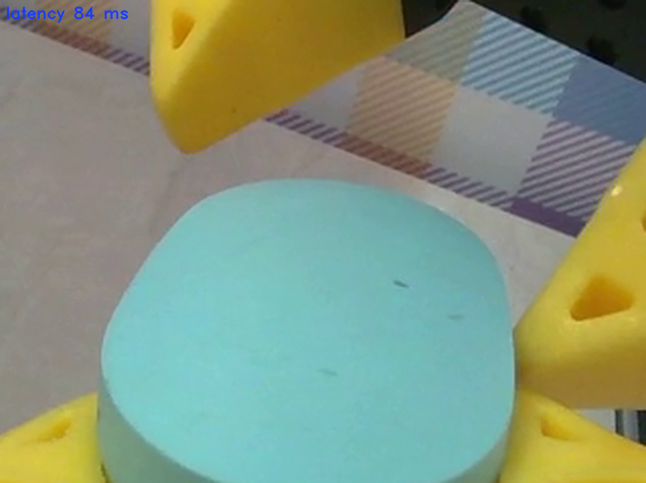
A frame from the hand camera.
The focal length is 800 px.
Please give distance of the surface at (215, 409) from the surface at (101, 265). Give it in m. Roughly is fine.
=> about 0.49 m
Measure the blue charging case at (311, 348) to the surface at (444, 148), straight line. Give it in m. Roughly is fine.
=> about 0.71 m
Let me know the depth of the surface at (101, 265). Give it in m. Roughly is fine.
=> about 0.53 m
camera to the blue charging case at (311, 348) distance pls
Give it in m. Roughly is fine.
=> about 0.07 m
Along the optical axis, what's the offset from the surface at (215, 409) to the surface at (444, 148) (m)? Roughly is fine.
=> about 0.70 m
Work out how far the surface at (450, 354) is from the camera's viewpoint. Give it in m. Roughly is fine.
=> about 0.07 m
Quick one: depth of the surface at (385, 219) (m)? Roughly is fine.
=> about 0.09 m
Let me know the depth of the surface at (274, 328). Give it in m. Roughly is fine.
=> about 0.07 m
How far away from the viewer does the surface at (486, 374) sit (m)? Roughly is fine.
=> about 0.07 m
